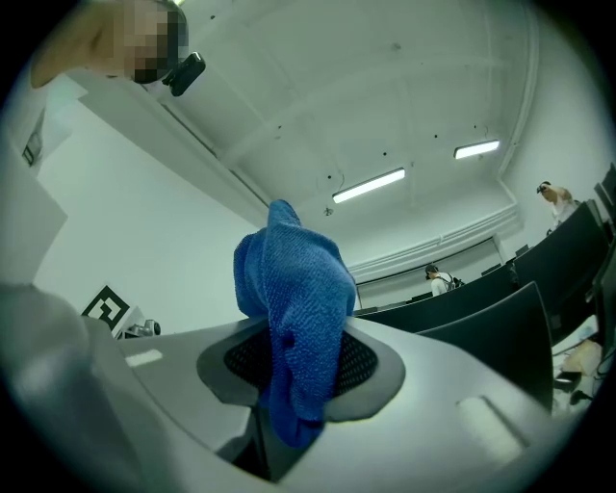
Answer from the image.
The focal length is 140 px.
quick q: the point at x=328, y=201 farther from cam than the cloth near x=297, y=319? Yes.
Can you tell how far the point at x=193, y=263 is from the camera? That's 109.5 cm.
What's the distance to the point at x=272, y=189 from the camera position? 269.2 cm, roughly.
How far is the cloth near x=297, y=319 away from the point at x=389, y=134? Roughly 279.0 cm.
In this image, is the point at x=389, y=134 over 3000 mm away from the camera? No.
